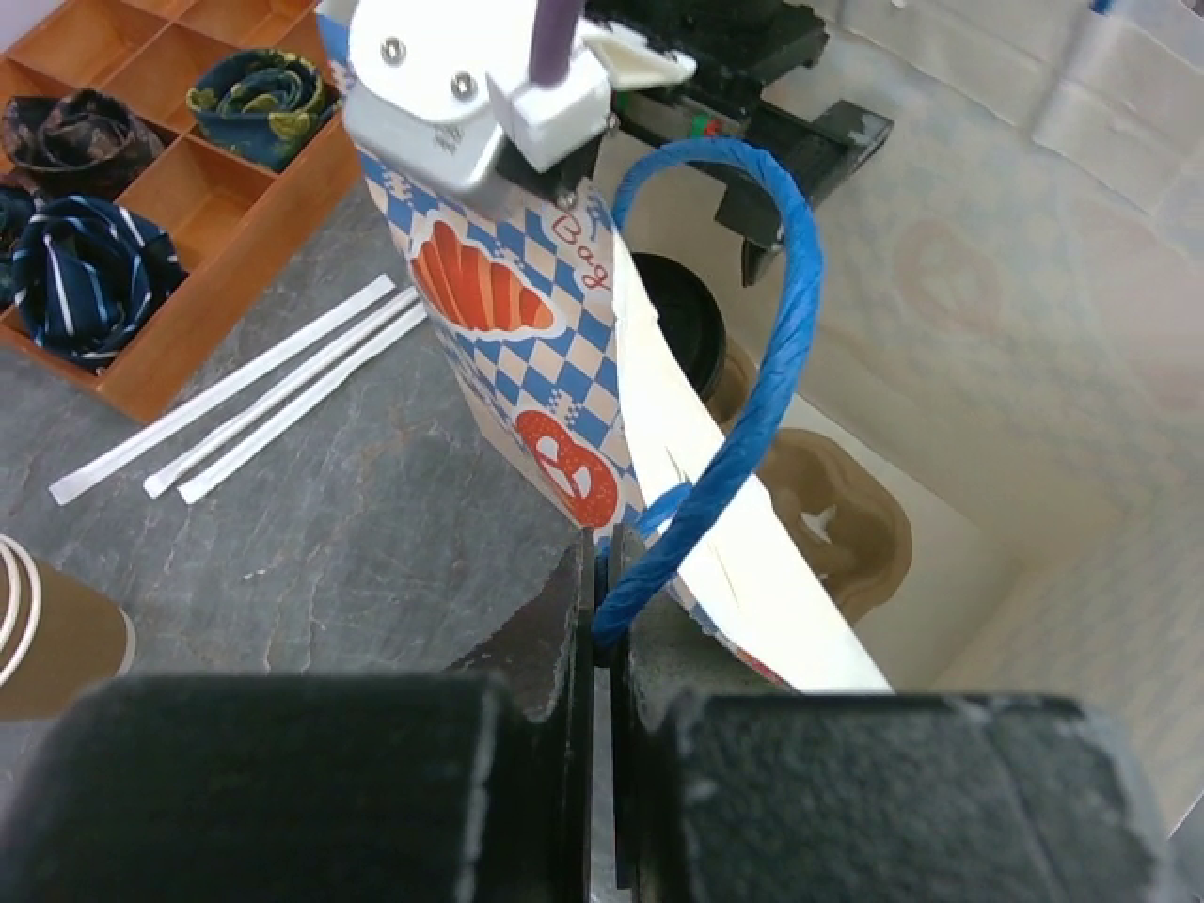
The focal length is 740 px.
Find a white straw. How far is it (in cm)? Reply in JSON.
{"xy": [170, 424], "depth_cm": 45.6}
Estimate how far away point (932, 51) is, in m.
0.24
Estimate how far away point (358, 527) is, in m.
0.43
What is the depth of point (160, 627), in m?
0.41
